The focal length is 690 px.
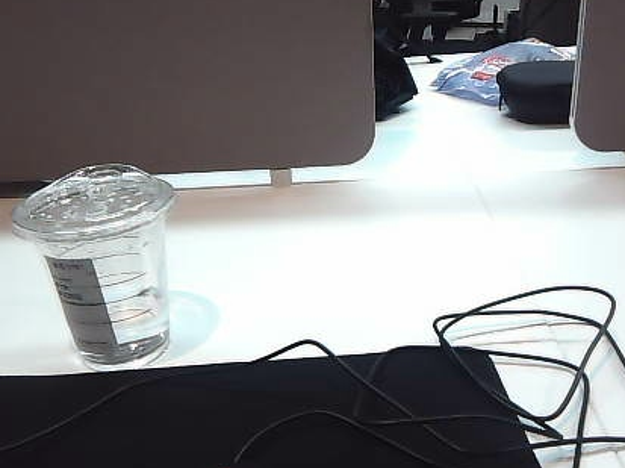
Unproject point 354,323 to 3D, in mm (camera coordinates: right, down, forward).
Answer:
(30, 63, 484)

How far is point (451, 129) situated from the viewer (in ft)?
3.072

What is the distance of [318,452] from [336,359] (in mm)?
83

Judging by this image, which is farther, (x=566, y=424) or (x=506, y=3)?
(x=506, y=3)

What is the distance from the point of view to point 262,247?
614mm

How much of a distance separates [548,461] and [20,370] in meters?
0.329

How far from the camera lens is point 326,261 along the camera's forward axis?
0.580 m

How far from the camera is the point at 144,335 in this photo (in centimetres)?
44.5

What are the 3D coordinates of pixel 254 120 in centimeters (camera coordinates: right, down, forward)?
(-6.1, -12.0, 72.6)

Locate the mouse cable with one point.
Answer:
(515, 409)

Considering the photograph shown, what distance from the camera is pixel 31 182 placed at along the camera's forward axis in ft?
2.607

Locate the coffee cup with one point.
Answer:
[100, 270]

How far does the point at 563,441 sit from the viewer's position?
1.163ft

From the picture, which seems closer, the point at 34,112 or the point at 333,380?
the point at 333,380

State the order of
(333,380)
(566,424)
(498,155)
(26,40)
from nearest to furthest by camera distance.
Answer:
(566,424), (333,380), (26,40), (498,155)

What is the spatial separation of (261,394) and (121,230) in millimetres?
125

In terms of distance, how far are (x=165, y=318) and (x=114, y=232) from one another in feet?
0.285

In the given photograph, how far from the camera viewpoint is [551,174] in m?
0.744

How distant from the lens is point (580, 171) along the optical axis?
0.749 meters
